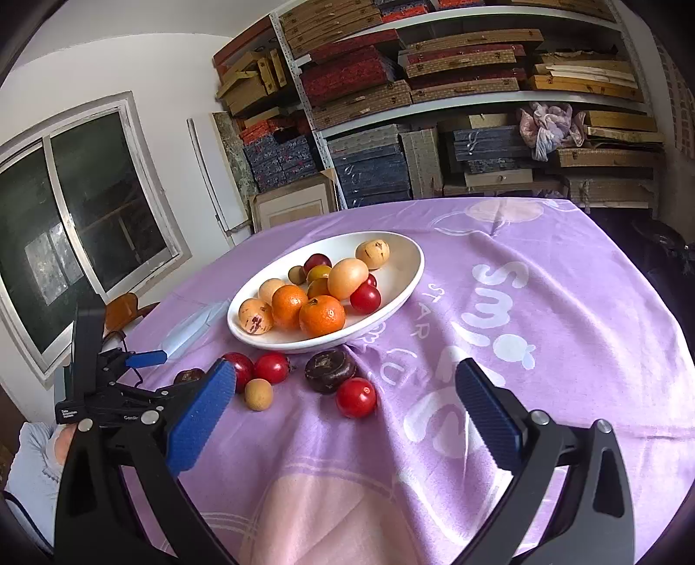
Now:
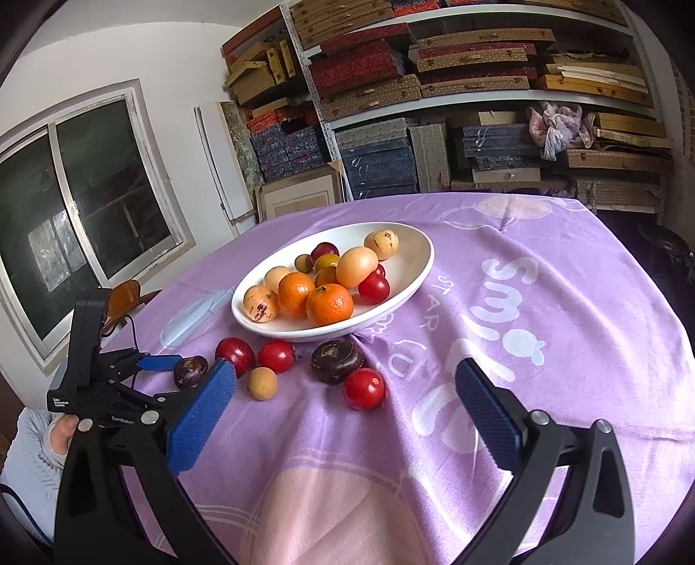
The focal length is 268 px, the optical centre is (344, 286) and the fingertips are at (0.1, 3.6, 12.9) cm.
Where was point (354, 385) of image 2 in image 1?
[346, 394]
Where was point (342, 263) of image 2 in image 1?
[333, 274]
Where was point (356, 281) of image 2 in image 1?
[347, 292]
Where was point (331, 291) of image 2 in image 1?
[323, 303]
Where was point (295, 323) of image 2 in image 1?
[289, 335]
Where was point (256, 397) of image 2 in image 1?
[253, 407]
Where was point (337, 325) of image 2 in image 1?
[330, 336]
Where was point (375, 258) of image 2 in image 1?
[365, 269]
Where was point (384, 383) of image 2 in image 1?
[376, 392]
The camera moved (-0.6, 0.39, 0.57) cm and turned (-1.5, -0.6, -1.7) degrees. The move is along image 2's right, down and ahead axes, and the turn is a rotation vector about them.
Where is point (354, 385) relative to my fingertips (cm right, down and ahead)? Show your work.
In image 1: (346, 394)
Lens distortion: small
Corrected for the turn = (346, 394) rotated by (1.5, 0.6, 1.7) degrees = (346, 386)
Parallax in x = 346 - 354 = -8 px, too small to triangulate
Depth: about 17.4 cm
Right of the camera: about 0.7 cm
Down from the camera: about 6.8 cm
Offset = (right, down, depth) - fingertips = (0.7, 6.8, 17.4) - (0.1, 3.6, 12.9) = (0.6, 3.2, 4.5) cm
Between the fingers? no
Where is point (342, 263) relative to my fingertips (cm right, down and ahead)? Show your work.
In image 1: (333, 274)
Lens distortion: small
Corrected for the turn = (333, 274) rotated by (1.5, 0.6, 1.7) degrees = (336, 267)
Parallax in x = 336 - 342 = -6 px, too small to triangulate
Depth: about 26.5 cm
Right of the camera = (x - centre x) * depth / focal length = (342 - 344) * 26.5 / 268 = -0.2 cm
Down from the camera = (y - centre y) * depth / focal length = (263 - 286) * 26.5 / 268 = -2.3 cm
Offset = (right, down, depth) - fingertips = (-0.2, -2.3, 26.5) - (0.1, 3.6, 12.9) = (-0.3, -5.9, 13.6) cm
Between the fingers? no
